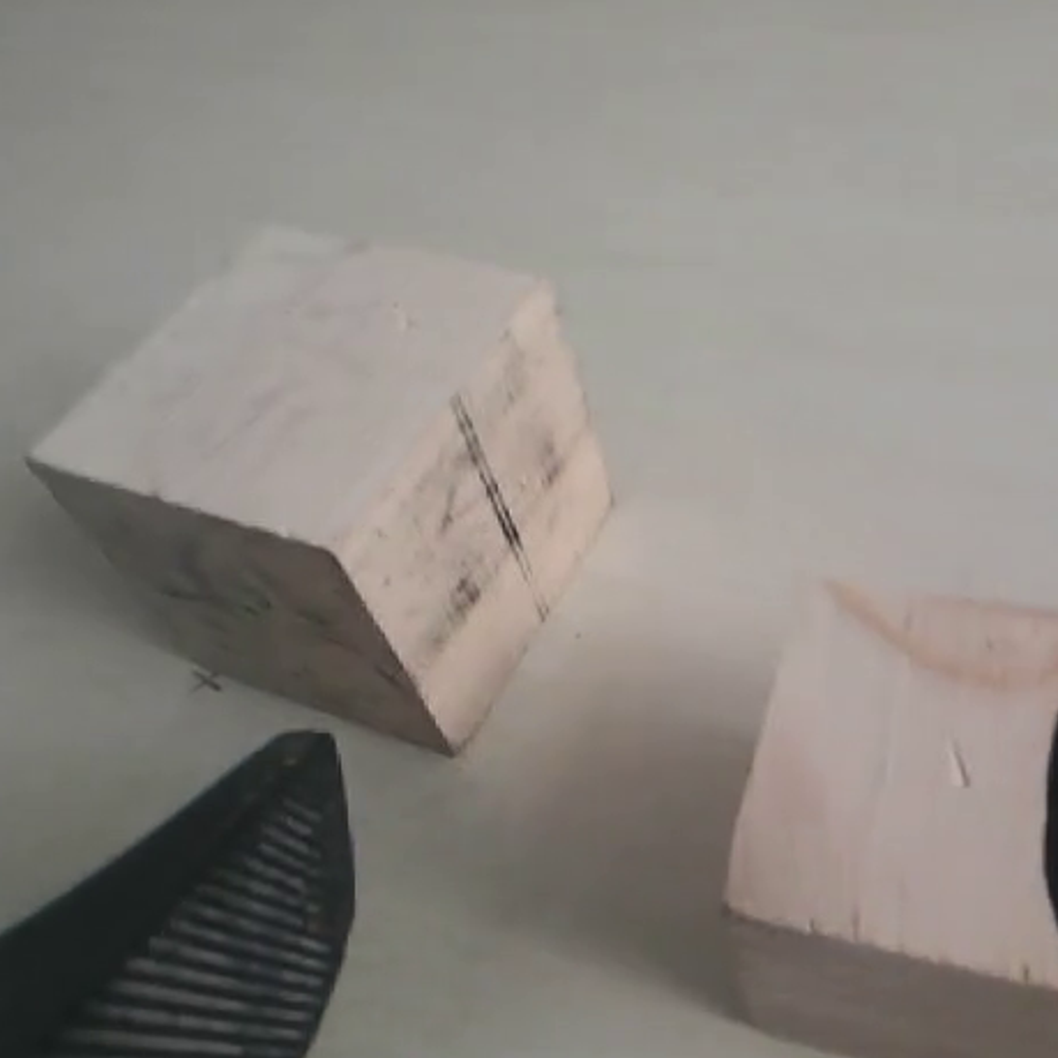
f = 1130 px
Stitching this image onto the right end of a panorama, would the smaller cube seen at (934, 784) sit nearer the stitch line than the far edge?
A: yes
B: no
B

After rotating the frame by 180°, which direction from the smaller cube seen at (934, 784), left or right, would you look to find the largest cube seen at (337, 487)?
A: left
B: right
B

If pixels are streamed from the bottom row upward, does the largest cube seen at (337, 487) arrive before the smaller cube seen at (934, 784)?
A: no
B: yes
A

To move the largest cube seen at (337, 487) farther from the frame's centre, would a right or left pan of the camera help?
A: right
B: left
A

